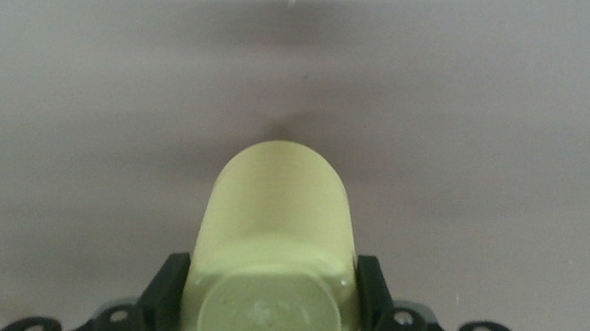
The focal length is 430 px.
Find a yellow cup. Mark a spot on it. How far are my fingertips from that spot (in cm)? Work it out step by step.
Where the fingertips would meet: at (276, 275), depth ≈ 16.4 cm
Yellow cup: at (271, 294), depth ≈ 12.0 cm
Ahead = object depth − fingertip depth = 12.0 − 16.4 = -4.4 cm
Right of the fingertips ≈ 0.1 cm
Down from the fingertips ≈ -1.1 cm
Distance = √(ahead² + right² + down²) = √((-4.4)² + 0.1² + (-1.1)²) = 4.5 cm
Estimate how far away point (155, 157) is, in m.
0.299
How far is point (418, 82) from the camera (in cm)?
28.7
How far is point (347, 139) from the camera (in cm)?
29.8
